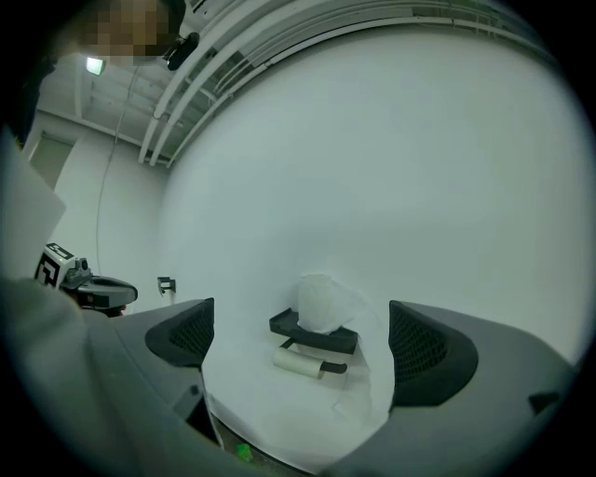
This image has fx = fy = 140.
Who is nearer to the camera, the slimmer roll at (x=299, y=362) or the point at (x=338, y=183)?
The slimmer roll at (x=299, y=362)
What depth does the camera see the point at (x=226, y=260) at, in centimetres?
48.5 centimetres
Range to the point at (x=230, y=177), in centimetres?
56.8 centimetres
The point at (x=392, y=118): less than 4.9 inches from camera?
No
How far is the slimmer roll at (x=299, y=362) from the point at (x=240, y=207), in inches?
19.3 inches
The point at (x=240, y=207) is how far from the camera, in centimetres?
49.0 centimetres
